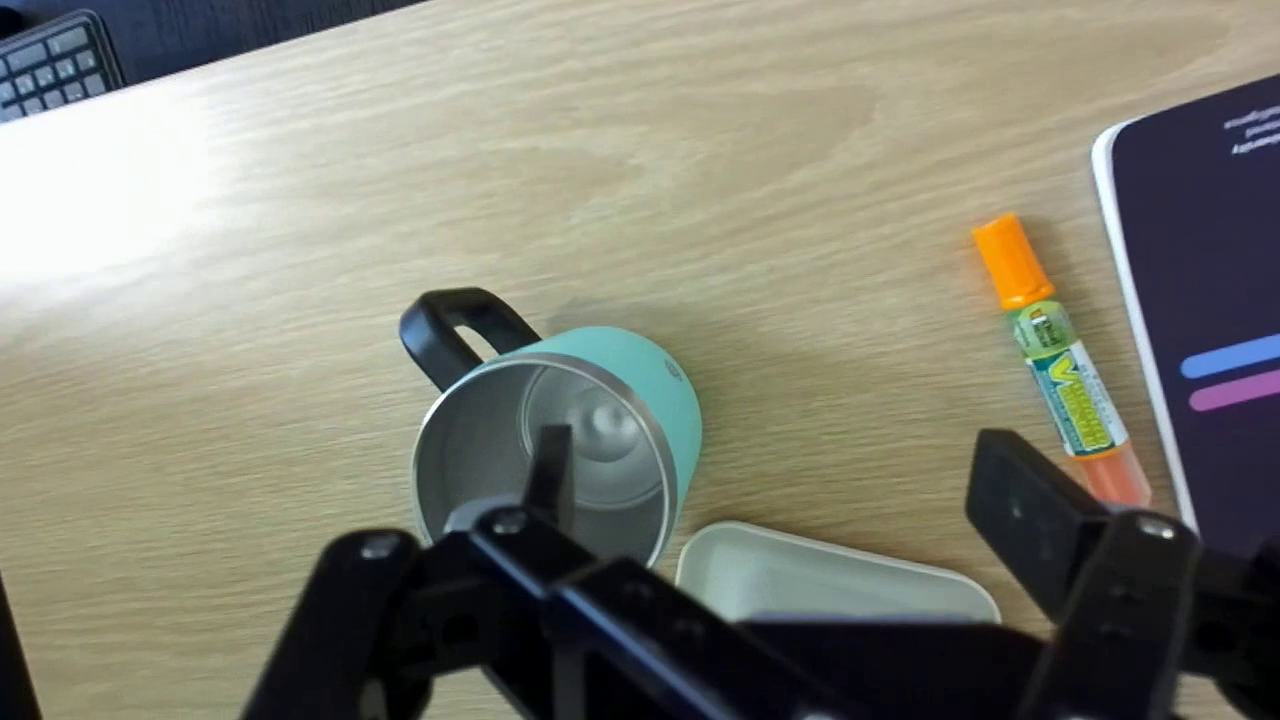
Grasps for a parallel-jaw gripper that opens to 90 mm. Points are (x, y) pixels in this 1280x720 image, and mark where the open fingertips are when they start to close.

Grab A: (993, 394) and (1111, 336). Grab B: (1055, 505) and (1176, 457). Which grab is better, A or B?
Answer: A

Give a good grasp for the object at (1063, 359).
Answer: [[999, 382], [1100, 336]]

